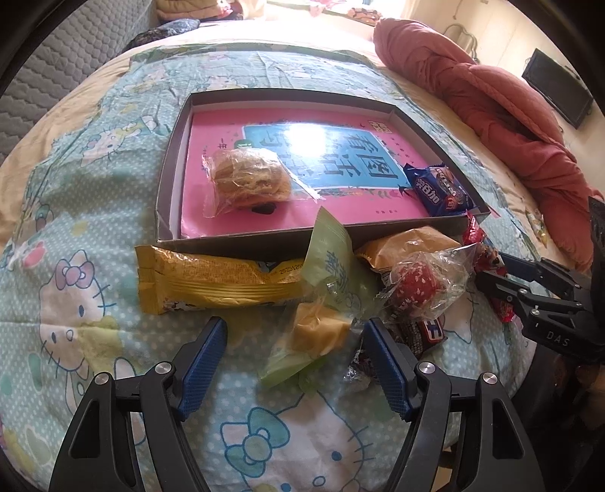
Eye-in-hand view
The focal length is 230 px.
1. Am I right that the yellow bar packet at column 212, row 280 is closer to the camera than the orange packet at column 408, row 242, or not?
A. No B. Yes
B
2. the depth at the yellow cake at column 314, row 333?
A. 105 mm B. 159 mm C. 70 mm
A
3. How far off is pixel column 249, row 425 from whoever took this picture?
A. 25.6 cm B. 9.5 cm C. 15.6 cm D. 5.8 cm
B
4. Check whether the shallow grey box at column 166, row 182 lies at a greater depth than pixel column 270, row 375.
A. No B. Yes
B
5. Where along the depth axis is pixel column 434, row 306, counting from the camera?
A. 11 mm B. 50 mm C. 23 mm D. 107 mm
D
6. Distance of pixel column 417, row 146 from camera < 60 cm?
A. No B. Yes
B
